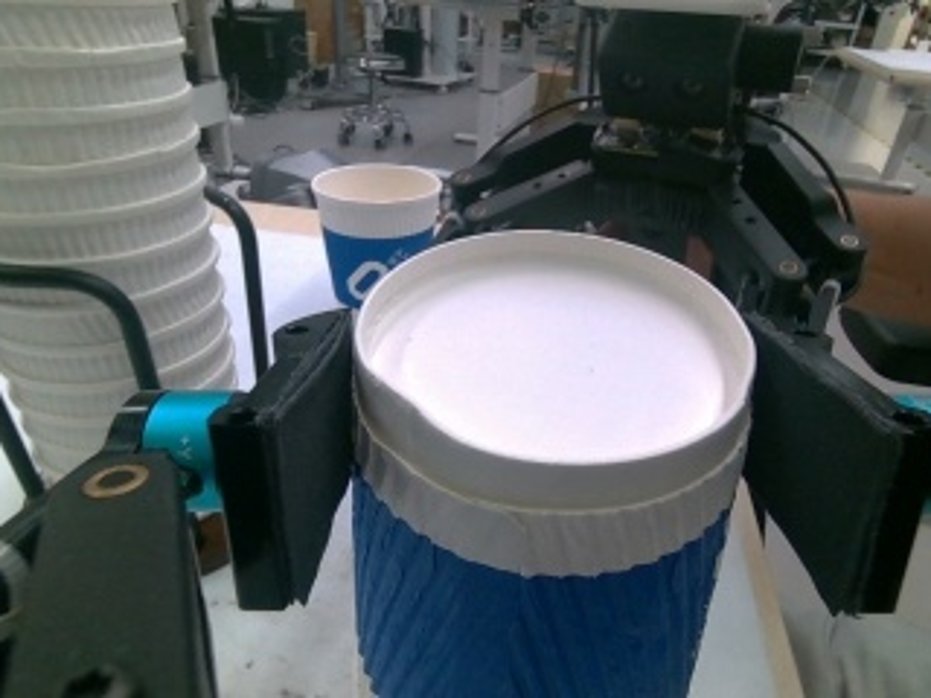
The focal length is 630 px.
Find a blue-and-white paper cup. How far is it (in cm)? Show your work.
Location: (557, 356)
Opposite edges: (359, 465), (740, 465)
Span in the image = 740 - 359 = 381 px
Physical span ≈ 5.2 cm
Distance = focal length · physical span / span in the image = 630 · 5.2 / 381 = 8.6 cm
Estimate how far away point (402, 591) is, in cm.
8.8
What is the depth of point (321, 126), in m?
3.504
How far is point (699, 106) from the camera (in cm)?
19.4
